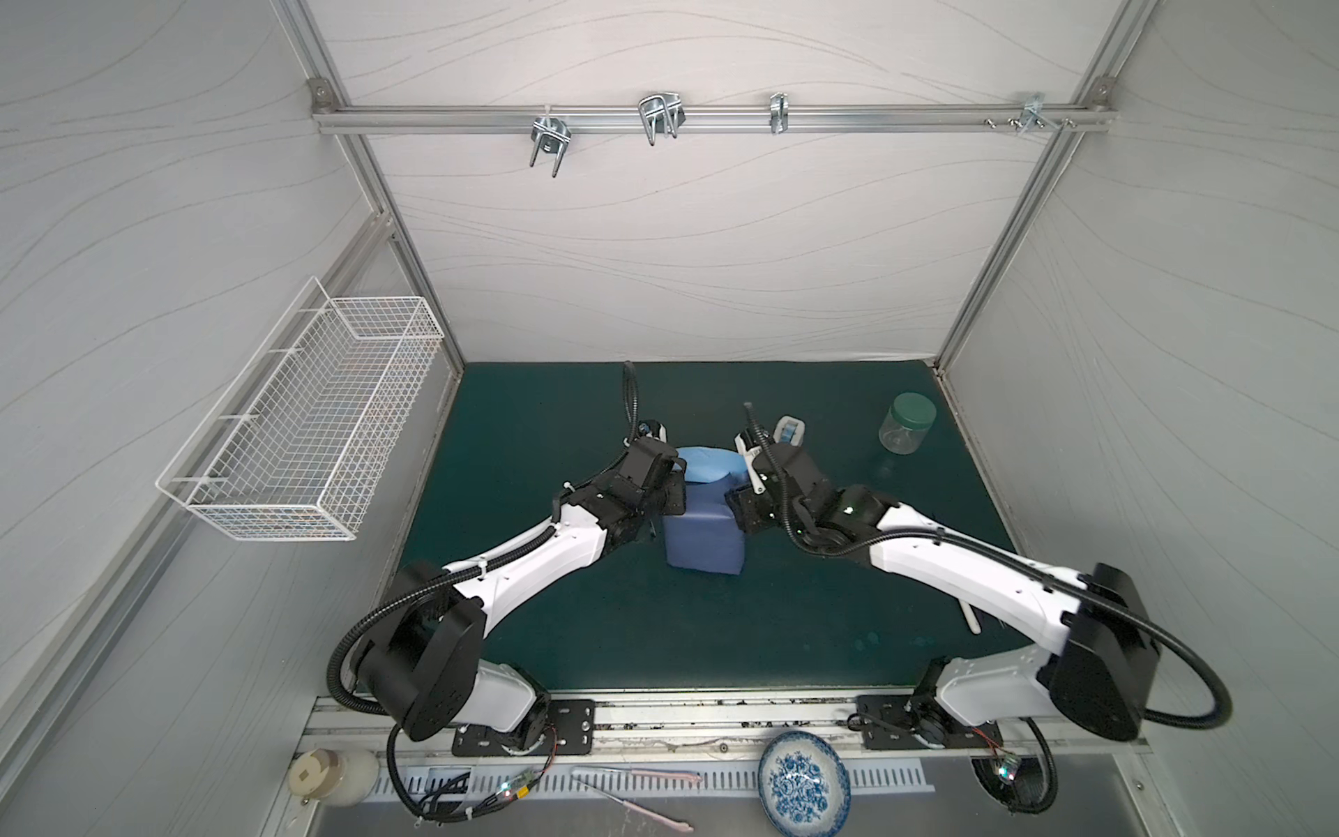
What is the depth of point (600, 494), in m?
0.638
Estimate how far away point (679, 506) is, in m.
0.783
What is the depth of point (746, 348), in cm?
122.9
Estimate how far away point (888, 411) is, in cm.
104.1
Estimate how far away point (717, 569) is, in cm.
89.8
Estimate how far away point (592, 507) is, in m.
0.625
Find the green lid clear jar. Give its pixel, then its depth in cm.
(905, 429), 102.7 cm
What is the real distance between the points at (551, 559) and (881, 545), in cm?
34.6
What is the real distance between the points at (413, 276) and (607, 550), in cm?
77.6
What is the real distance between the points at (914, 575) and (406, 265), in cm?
105.0
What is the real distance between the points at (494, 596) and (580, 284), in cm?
78.0
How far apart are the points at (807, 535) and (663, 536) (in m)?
0.325
